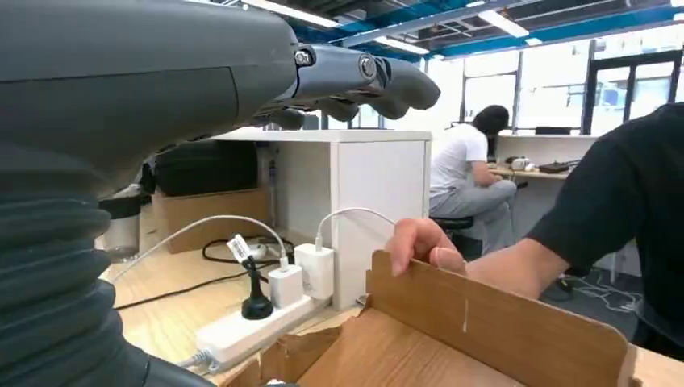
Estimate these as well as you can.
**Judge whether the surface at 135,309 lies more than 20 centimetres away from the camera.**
yes

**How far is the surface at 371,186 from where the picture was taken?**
48.2 centimetres

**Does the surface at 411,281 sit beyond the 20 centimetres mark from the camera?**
yes

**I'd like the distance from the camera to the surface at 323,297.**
45.8 centimetres

